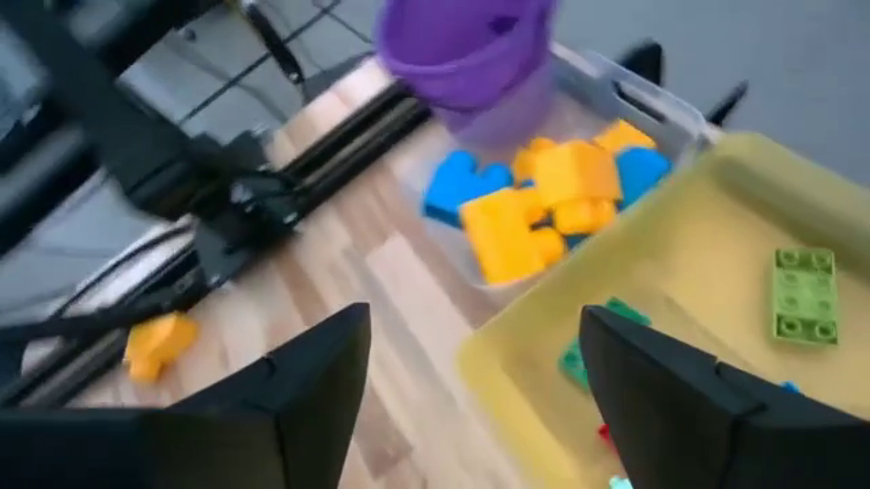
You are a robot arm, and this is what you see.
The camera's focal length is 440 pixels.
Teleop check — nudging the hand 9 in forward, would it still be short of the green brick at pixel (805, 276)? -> no
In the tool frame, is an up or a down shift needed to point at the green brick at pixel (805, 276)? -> down
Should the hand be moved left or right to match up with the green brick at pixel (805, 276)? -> right
